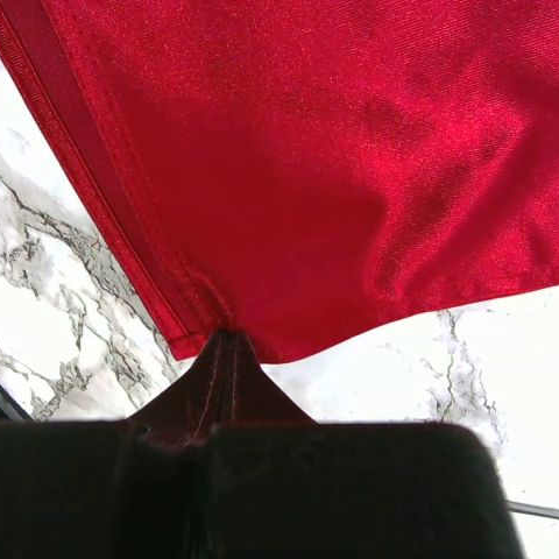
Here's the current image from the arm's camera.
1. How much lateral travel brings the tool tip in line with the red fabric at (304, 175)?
0.024 metres to the right or so.
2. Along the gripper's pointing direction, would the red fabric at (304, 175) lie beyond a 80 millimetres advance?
Nope.
